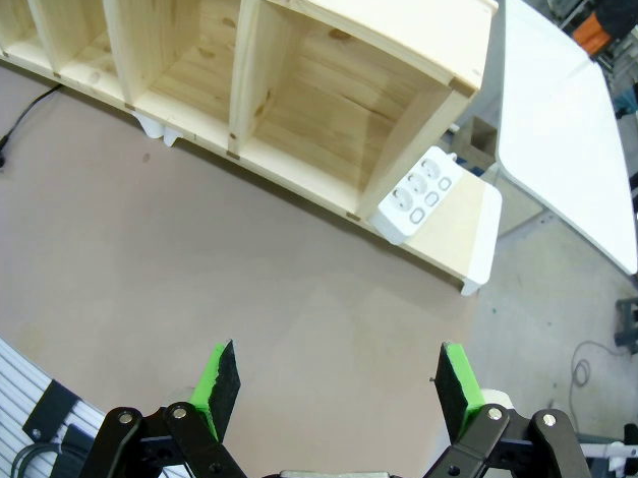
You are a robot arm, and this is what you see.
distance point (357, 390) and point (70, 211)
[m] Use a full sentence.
Measured point to point, point (357, 390) and point (70, 211) are 0.502 meters apart.
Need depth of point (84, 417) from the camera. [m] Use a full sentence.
The distance from the camera to point (84, 417) is 0.479 meters.
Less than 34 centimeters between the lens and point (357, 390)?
no
